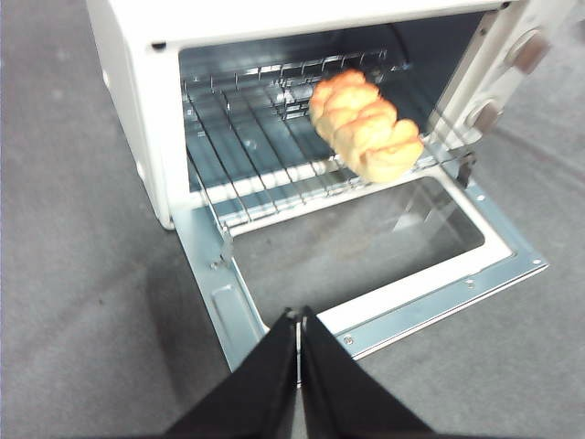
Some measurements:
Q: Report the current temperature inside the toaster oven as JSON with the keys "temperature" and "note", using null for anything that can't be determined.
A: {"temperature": null, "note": "The temperature can't be told from the photo."}
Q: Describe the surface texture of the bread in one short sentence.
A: The bread has a bumpy, braided-looking surface.
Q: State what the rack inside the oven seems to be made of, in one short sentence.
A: The rack seems to be made of metal wire.
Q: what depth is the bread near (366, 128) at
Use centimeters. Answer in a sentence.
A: The bread near (366, 128) appears at a camera distance of 33.1 centimeters.
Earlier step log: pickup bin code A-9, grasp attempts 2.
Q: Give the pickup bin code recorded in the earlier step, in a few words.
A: Bin code A-9
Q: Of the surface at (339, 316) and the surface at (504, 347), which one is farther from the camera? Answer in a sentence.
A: Of the pair the surface at (504, 347) and the surface at (339, 316), the one farther out is the surface at (504, 347).
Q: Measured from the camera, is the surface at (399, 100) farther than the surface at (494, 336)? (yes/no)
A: Yes
